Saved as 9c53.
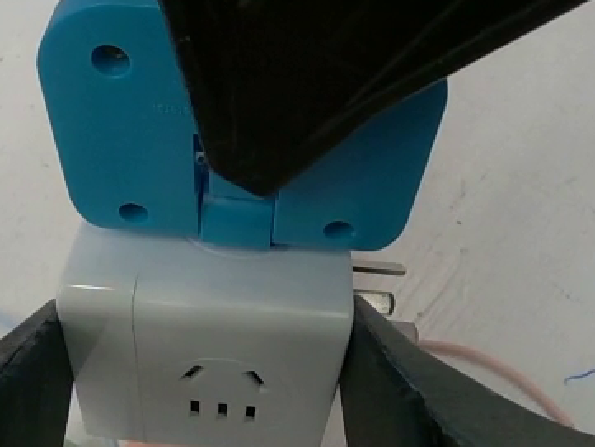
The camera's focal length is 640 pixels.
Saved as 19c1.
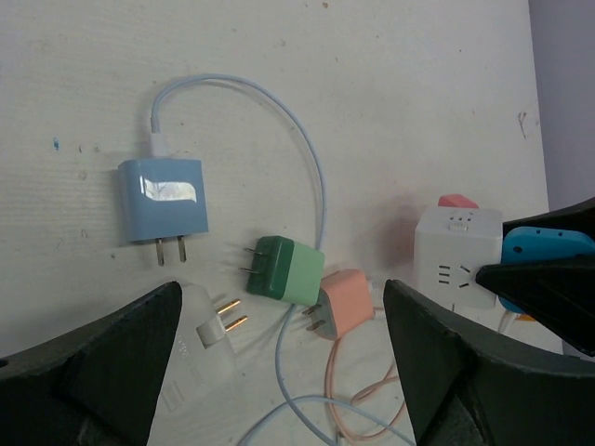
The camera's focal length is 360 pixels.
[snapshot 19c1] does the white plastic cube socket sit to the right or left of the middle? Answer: right
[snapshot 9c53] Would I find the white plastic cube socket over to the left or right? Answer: left
